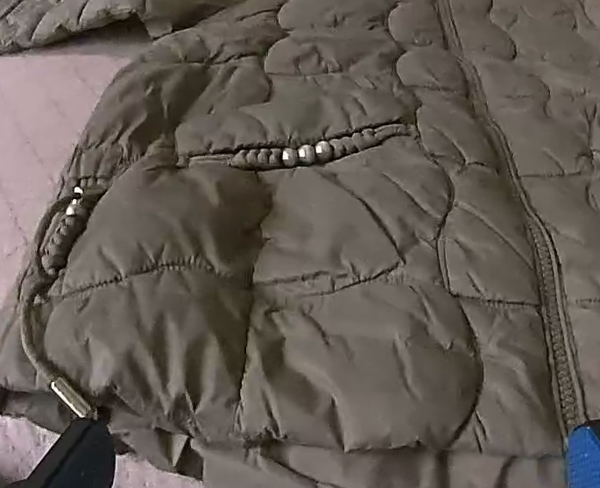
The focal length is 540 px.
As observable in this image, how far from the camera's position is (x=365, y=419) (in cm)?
17.9

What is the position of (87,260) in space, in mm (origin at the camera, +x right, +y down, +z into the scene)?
(-95, 7, 228)

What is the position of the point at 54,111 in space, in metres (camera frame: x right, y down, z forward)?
(-0.197, -0.106, 0.391)

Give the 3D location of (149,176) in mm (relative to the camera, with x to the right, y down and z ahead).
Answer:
(-76, -34, 263)

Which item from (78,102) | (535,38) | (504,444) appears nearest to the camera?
(504,444)

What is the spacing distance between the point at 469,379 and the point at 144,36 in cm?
44.5

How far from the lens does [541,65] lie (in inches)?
15.93

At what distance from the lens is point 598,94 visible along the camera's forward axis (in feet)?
1.169

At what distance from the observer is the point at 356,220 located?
0.244 meters

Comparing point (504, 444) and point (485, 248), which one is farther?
point (485, 248)

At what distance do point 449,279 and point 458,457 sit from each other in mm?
75

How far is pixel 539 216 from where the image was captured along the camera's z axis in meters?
0.256

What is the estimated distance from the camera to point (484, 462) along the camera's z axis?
18.1cm

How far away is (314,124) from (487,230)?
0.116 meters

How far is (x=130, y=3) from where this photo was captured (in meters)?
0.416

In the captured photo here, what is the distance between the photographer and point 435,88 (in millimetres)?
360

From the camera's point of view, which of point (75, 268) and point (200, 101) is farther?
point (200, 101)

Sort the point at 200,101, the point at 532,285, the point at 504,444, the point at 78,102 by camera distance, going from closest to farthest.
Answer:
the point at 504,444 → the point at 532,285 → the point at 200,101 → the point at 78,102

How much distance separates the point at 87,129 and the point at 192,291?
14.7 centimetres

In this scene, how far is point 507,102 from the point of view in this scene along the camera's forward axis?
34.4 centimetres

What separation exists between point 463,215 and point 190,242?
0.128 meters

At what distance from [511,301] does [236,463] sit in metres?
0.132

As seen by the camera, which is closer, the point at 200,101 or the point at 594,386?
the point at 594,386
